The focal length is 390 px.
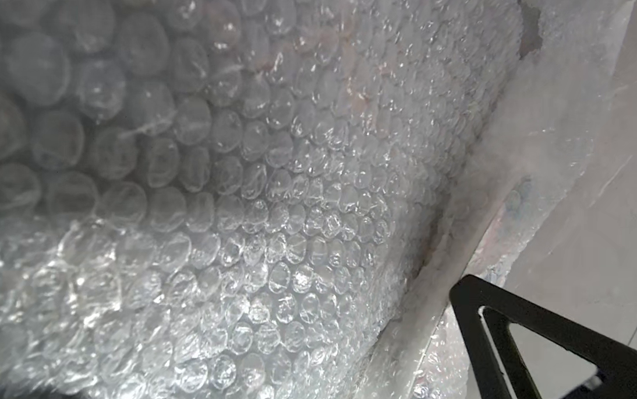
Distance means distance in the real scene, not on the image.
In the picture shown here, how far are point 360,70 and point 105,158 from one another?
0.081 m

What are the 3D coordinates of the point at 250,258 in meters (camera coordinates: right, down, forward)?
(-0.020, 0.016, 0.109)

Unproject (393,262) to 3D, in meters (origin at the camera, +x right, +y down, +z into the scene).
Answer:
(0.036, 0.030, 0.204)

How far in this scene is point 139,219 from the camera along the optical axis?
0.245ft

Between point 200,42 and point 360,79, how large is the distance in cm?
6.1

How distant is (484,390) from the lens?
0.577ft

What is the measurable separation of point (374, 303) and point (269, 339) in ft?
0.273

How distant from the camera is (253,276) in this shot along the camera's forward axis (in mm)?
114

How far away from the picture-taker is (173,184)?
0.079m

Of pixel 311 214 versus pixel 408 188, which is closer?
pixel 311 214

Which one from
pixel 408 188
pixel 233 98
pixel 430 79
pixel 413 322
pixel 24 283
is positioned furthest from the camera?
pixel 413 322

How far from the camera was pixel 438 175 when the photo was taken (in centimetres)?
21.3

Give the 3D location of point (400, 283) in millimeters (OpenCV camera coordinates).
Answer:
(44, 44, 227)

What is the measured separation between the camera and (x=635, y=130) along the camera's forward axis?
67.4cm

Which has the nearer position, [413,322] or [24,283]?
[24,283]

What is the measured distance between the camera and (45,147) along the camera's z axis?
0.186 ft

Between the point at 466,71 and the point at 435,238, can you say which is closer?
the point at 466,71

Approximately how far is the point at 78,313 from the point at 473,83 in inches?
7.67

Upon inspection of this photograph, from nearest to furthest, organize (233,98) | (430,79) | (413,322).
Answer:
(233,98), (430,79), (413,322)

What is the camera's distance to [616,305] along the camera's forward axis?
67.7 centimetres

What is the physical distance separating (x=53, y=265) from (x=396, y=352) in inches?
7.76

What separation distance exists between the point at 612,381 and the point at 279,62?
156 millimetres

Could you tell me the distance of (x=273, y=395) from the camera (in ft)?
0.491
